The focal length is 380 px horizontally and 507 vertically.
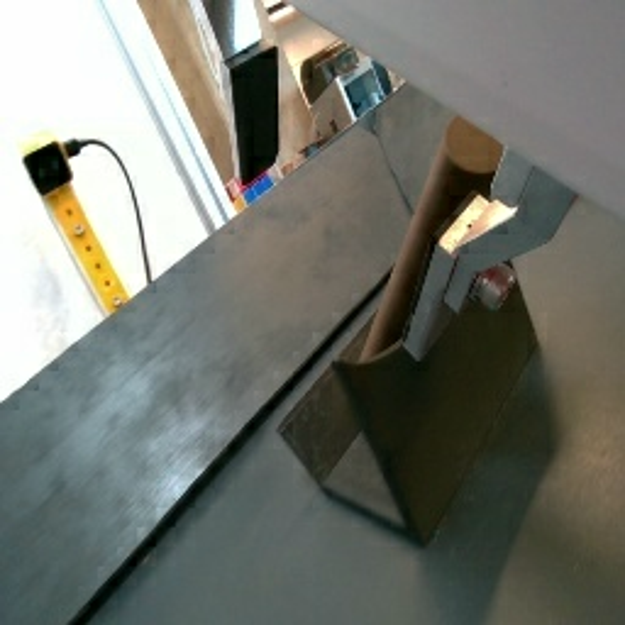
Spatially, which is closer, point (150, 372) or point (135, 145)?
point (150, 372)

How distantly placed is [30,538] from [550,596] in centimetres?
37.2

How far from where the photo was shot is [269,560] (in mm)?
221

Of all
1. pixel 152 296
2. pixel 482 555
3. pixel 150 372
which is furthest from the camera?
pixel 152 296

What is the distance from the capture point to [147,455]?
1.152 ft

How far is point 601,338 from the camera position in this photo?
0.191 metres

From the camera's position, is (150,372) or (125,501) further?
(150,372)

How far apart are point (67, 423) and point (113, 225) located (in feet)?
0.796

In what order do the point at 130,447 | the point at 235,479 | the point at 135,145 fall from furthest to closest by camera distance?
the point at 135,145
the point at 130,447
the point at 235,479

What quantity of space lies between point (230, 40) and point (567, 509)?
0.181m

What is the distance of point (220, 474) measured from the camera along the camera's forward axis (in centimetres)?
34.7

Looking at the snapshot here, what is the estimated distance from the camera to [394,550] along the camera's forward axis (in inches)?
6.84

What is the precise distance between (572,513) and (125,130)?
59.2 centimetres

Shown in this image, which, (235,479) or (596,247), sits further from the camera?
(235,479)

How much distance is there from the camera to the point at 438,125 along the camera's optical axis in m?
0.493

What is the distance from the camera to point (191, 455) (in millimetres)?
351

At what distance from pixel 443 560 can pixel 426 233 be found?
101mm

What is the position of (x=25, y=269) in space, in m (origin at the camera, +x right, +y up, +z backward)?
(-0.360, 0.044, -0.487)

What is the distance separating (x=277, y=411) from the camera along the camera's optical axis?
1.232 ft

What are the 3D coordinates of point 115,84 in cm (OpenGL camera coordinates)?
(-26.7, 24.5, -53.5)

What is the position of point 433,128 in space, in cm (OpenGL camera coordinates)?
(16.8, 18.5, -50.0)

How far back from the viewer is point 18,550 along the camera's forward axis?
31.2cm

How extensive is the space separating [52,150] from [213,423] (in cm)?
31.1
